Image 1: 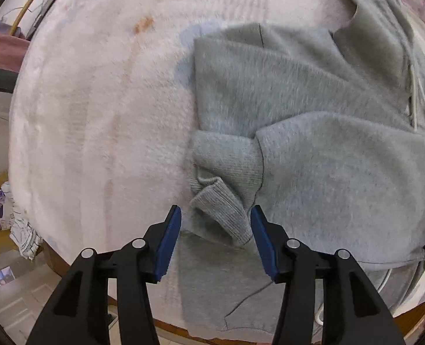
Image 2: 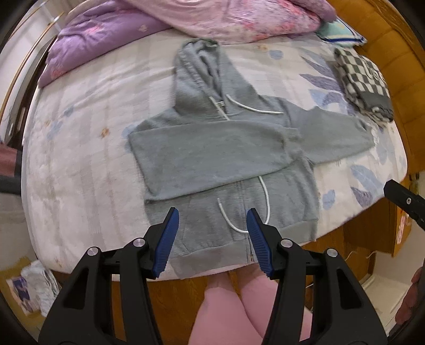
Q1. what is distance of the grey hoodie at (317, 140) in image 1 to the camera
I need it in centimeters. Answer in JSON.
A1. {"result_cm": 14.6}

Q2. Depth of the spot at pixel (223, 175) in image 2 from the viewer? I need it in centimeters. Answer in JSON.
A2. {"result_cm": 39.3}

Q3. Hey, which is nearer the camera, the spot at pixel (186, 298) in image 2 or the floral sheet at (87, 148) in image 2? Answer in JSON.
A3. {"result": "floral sheet at (87, 148) in image 2"}

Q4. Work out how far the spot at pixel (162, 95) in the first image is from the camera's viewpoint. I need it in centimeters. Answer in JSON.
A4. {"result_cm": 18.2}

